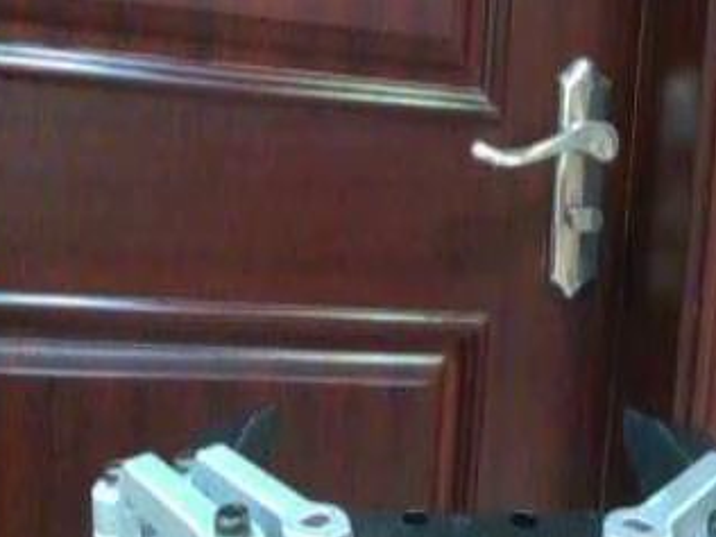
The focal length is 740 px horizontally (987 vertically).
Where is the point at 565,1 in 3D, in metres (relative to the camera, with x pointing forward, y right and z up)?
(0.573, 0.168, 0.162)

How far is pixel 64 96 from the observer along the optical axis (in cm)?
54.5

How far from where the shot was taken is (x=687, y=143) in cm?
51.7

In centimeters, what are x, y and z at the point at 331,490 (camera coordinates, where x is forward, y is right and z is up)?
(61.4, -1.9, -13.3)

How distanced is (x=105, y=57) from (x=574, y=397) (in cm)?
42.3

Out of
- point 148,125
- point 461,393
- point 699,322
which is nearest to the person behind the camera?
point 699,322

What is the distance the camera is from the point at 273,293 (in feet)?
1.909

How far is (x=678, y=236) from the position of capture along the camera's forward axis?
1.737 feet

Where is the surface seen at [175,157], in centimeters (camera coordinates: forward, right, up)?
(55.9, -13.4, 6.3)

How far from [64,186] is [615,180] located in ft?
1.391

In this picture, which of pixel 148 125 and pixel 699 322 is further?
pixel 148 125

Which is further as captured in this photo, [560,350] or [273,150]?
[560,350]

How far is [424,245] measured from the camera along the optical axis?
0.589 metres

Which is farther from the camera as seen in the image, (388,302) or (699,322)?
(388,302)

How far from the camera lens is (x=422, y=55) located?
0.568 metres

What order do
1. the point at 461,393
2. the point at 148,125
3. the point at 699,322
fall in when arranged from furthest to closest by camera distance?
the point at 461,393 > the point at 148,125 > the point at 699,322

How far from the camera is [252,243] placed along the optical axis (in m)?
0.575

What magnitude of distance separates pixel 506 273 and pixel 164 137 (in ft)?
0.914

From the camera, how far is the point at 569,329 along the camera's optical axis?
2.007 feet

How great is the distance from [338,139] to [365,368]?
139mm

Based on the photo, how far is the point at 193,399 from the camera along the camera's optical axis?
0.587m

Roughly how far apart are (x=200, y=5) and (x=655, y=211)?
365 millimetres

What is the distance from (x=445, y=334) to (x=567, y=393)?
115mm
